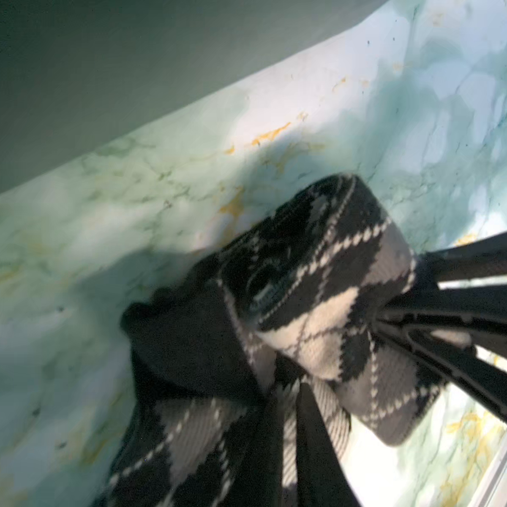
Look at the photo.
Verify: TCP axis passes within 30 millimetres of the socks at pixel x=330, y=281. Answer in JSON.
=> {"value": false}
